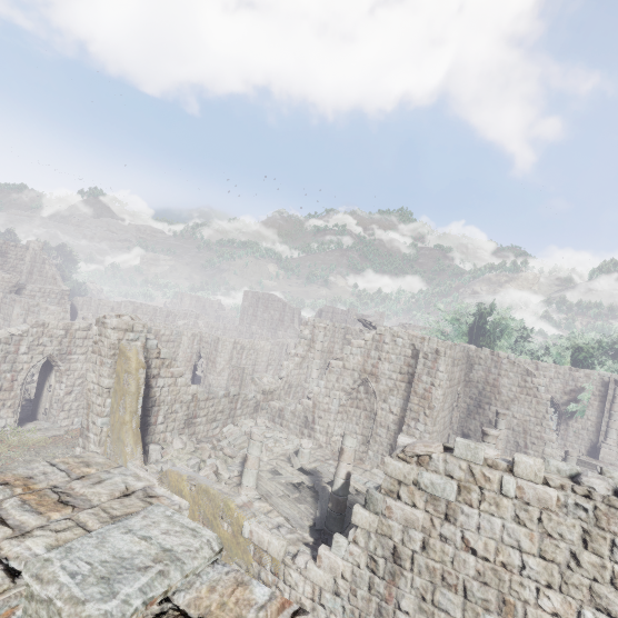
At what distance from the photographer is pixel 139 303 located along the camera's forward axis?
187 feet

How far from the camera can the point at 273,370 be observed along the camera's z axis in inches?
1429

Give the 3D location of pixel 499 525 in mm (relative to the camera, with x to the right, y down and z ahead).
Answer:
(3516, 4003, 6445)

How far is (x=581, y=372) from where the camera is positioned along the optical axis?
2909 cm

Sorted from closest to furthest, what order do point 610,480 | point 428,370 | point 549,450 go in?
point 610,480, point 428,370, point 549,450

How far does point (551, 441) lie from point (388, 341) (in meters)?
13.5

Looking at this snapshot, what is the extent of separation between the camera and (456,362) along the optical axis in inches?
835

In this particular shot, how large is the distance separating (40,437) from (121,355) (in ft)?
34.2

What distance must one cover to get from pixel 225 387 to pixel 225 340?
4.17m

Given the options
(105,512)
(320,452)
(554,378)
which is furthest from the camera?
(554,378)

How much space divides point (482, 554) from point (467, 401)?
1958 cm

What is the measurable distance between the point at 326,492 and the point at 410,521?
687 centimetres

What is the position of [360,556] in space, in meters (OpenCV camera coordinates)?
(1.14, 5.43, 7.70)

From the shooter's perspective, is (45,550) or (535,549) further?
(535,549)

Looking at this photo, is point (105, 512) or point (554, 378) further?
point (554, 378)

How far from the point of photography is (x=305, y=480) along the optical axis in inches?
568

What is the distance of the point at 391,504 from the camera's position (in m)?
7.53

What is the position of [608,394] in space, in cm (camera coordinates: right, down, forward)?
(2385, 686, 2777)

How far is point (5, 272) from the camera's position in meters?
34.3

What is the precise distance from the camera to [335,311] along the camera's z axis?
59390mm

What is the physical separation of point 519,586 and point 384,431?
37.6 feet

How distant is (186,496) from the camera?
35.1 ft

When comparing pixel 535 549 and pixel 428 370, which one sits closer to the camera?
pixel 535 549
